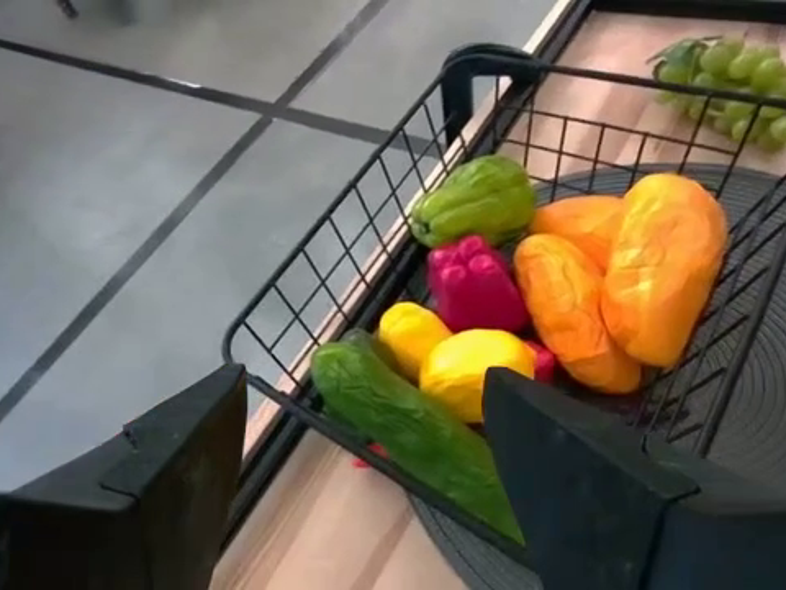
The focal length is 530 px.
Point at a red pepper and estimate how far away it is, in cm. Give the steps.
Position in the image: (475, 282)
Endpoints: (434, 308), (511, 276)
Apparent size = sqrt((511 - 434)^2 + (308 - 276)^2) = 83 px
Physical size: about 5.5 cm
Depth = focal length * physical size / apparent size = 530 * 5.5 / 83 = 35.1 cm
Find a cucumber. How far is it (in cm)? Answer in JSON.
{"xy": [406, 430], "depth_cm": 28.8}
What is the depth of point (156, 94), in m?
2.425
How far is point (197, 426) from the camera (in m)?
0.076
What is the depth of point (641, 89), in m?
0.480
